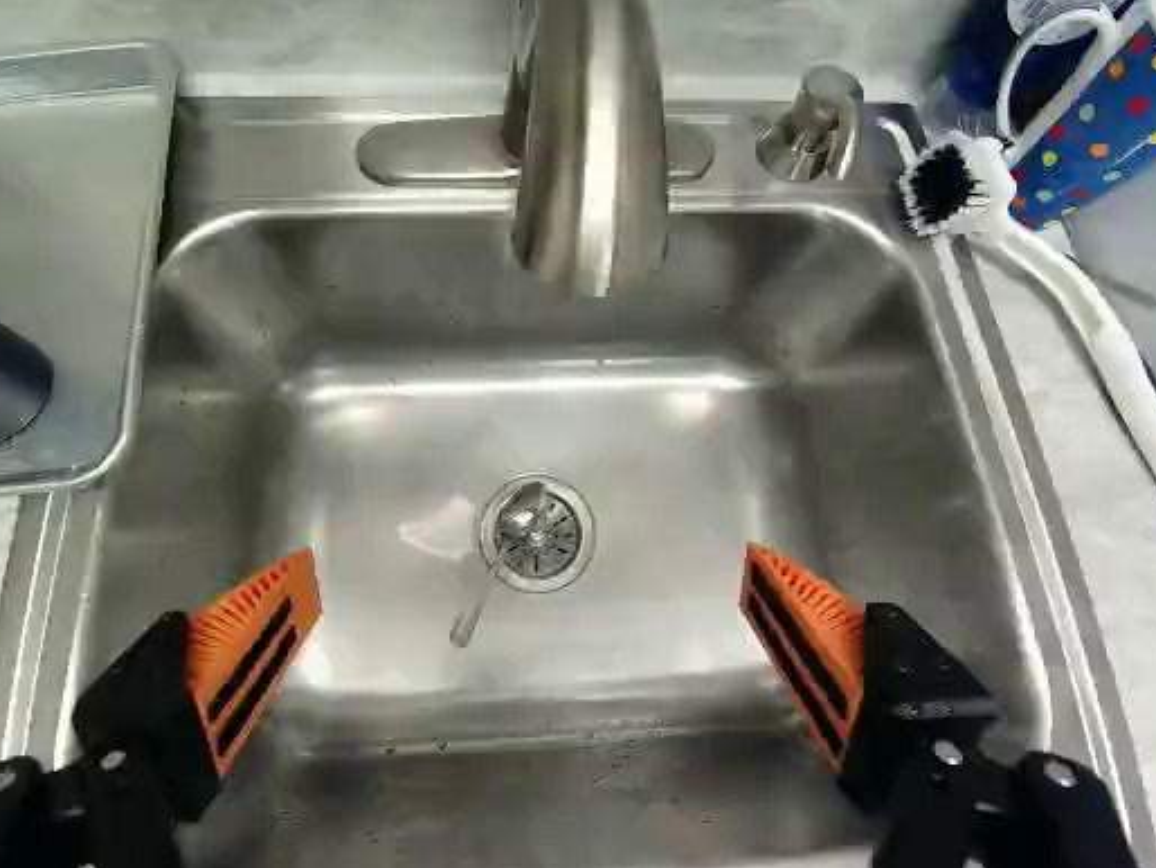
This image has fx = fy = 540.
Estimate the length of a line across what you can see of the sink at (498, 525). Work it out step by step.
Actual size ~ 62.4 cm
Endpoints: (21, 525), (1060, 525)
Apparent size = 1060 - 21 = 1039 px
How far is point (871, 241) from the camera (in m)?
0.39
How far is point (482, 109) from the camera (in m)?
0.41
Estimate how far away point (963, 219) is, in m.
0.36
